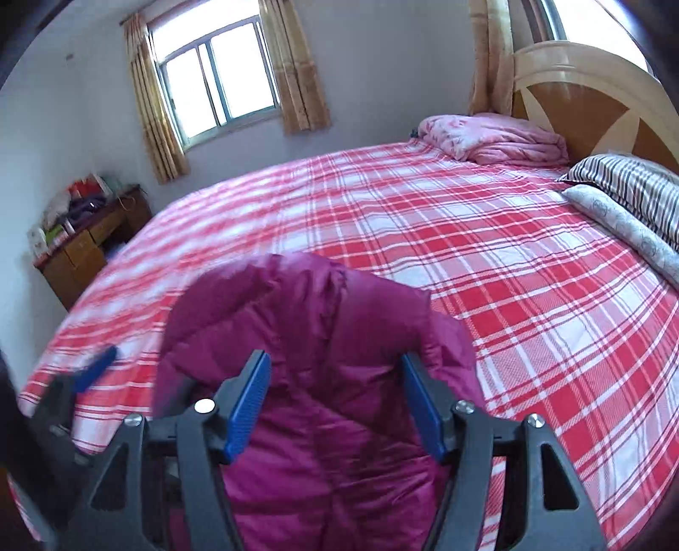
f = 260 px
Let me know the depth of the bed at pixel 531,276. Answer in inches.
10.5 inches
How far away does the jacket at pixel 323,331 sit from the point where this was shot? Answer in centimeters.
12.9 centimeters
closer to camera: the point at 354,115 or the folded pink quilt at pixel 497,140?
the folded pink quilt at pixel 497,140
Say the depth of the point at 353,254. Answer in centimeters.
39.2 centimeters
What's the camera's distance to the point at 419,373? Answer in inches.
3.9 inches
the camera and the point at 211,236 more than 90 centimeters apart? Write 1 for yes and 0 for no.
0
